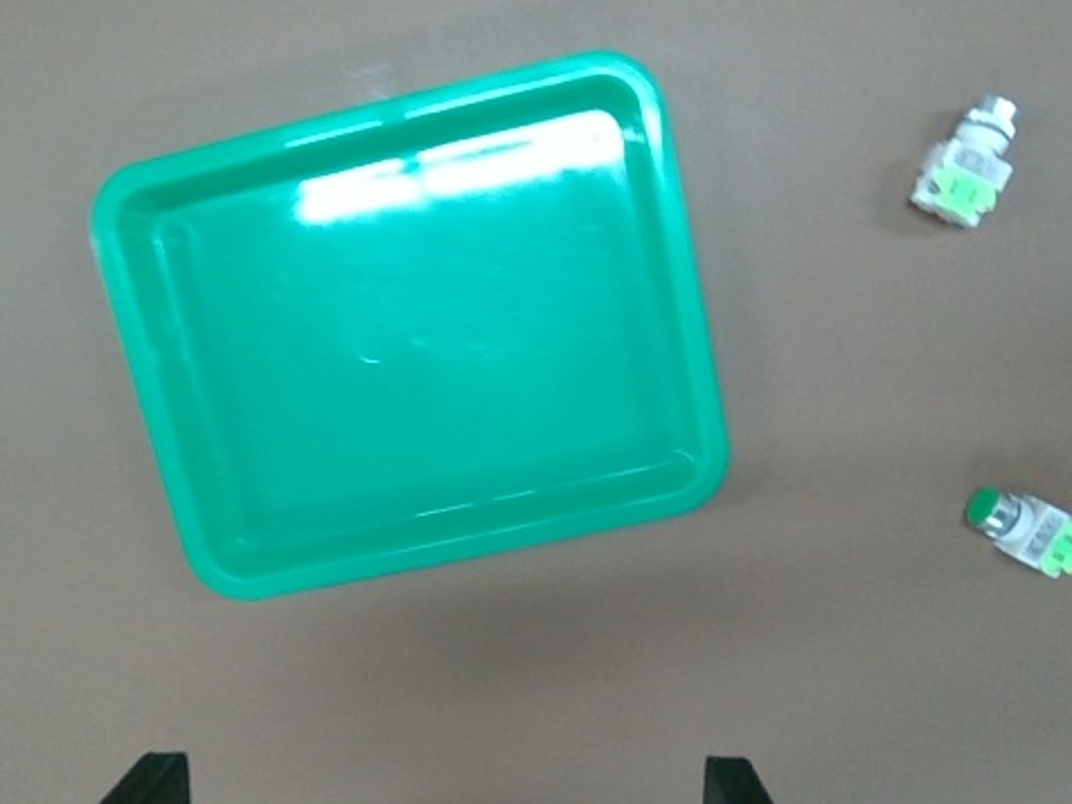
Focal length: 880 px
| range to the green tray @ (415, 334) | 0.533 m. |
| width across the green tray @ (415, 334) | 0.329 m. |
